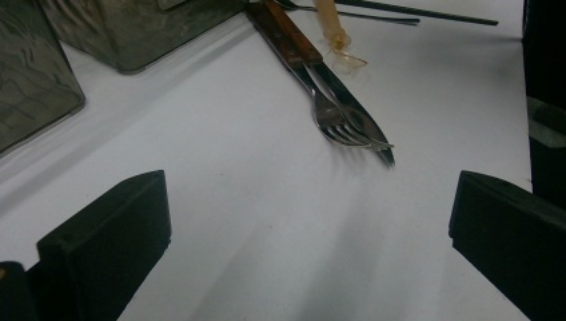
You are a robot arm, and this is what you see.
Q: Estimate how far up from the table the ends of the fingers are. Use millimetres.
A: The tips are 41 millimetres up.
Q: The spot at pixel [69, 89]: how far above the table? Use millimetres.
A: Its height is 15 millimetres.
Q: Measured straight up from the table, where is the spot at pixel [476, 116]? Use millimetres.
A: It's 0 millimetres up.
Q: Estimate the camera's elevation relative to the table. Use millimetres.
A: The camera is at 132 millimetres.
